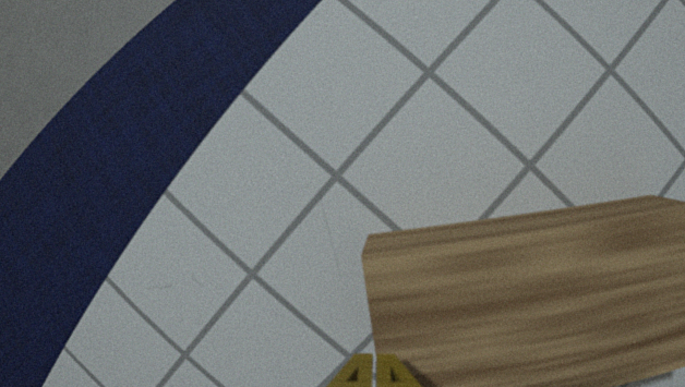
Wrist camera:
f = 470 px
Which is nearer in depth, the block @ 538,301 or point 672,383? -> The block @ 538,301 sits closer.
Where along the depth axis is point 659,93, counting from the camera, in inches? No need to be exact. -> Maybe 5 in.
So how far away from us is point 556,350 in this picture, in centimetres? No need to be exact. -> It's 12 cm away.
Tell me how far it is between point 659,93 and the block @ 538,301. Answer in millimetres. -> Just about 90 mm.
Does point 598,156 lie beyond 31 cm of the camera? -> no
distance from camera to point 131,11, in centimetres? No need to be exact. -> 99 cm from the camera.
